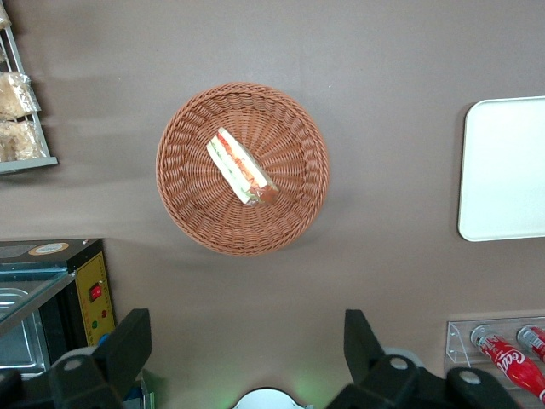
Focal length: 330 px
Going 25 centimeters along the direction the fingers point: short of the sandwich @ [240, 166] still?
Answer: Yes.
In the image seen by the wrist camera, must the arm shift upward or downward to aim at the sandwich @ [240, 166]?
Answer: Up.
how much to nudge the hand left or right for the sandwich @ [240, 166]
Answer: Left 3.9 centimeters.
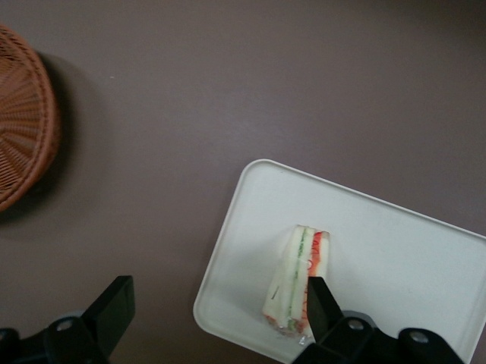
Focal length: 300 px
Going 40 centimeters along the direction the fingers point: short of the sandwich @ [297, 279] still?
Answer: No.
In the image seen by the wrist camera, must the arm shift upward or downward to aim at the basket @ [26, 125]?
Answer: Up.
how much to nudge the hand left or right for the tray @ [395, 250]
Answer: Right 22.4 centimeters.
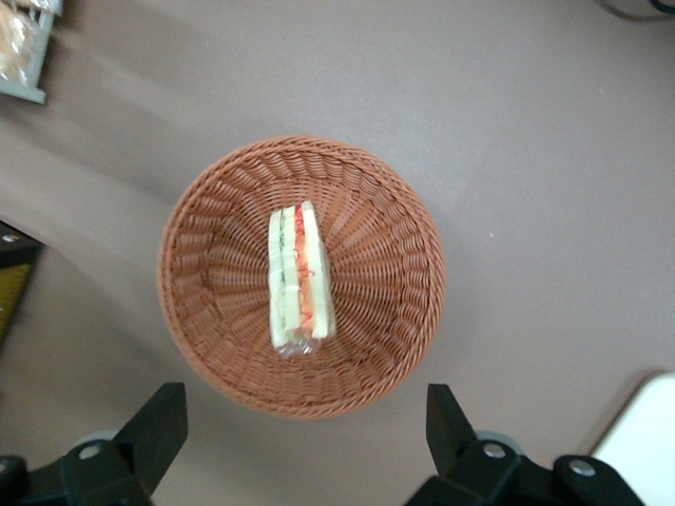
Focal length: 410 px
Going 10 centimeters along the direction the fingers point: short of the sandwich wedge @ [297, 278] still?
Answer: Yes.
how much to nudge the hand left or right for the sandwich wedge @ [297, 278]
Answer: Left 2.5 centimeters.
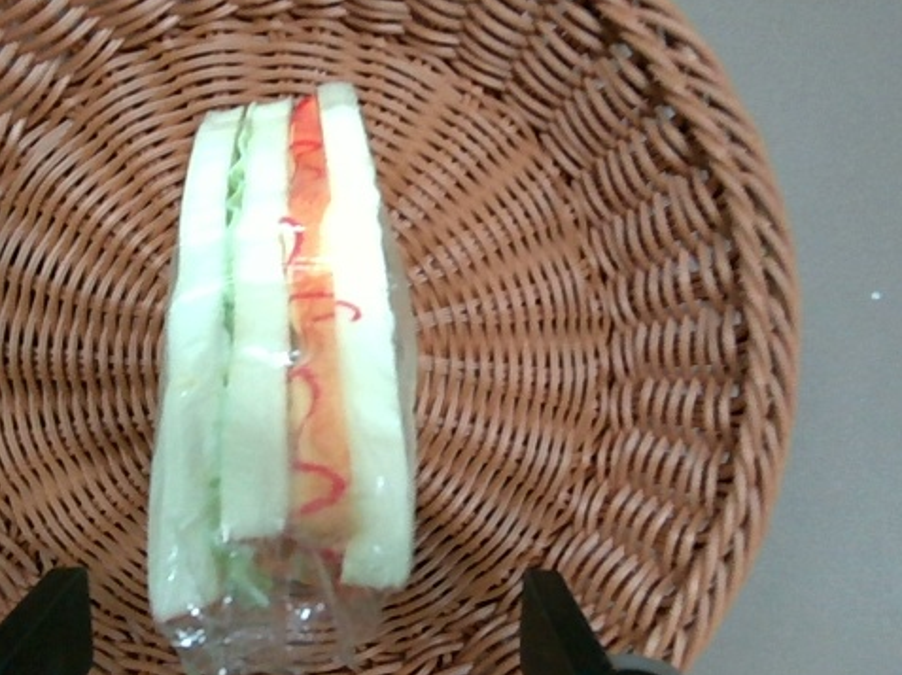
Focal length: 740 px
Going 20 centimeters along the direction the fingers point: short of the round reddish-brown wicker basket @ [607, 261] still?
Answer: No.
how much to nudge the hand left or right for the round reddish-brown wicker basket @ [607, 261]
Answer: Right 9.3 centimeters.
